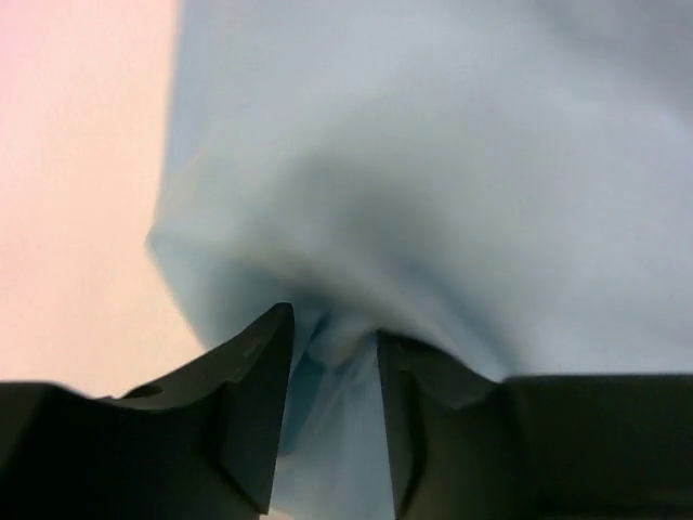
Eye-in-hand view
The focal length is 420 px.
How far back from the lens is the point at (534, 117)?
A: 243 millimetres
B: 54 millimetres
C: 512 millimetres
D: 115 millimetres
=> D
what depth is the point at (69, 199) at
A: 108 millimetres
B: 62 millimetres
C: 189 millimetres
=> C
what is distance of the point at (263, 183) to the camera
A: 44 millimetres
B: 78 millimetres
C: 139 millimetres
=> C
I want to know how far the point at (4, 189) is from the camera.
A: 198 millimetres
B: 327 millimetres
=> A
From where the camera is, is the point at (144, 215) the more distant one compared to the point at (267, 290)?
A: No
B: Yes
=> B
